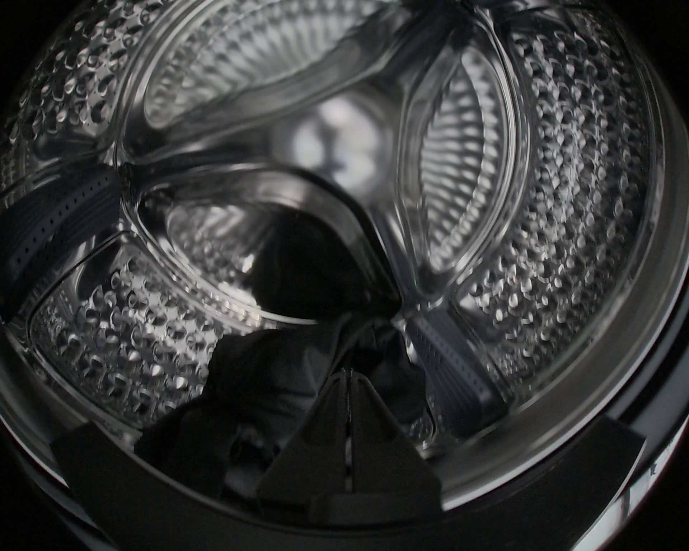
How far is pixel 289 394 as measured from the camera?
0.122 metres

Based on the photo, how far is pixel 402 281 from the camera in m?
0.243

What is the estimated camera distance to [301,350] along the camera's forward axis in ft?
0.490

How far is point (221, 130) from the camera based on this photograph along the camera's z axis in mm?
110

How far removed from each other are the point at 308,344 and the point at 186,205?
0.186m

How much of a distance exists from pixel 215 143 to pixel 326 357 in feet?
0.689

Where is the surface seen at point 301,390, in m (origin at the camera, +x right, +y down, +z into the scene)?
(-0.033, 0.089, 0.128)

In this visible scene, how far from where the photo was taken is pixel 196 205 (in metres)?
0.152

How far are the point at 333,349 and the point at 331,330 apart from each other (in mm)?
19

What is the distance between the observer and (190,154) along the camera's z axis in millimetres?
119

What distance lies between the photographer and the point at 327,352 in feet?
0.519

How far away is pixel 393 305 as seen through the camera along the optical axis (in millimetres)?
270

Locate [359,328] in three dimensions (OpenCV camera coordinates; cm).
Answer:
(1.6, 5.5, 18.5)

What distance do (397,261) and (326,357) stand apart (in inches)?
5.51

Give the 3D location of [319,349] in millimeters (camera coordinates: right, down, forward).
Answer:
(-22, 66, 157)

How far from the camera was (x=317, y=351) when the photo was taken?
15.5 cm
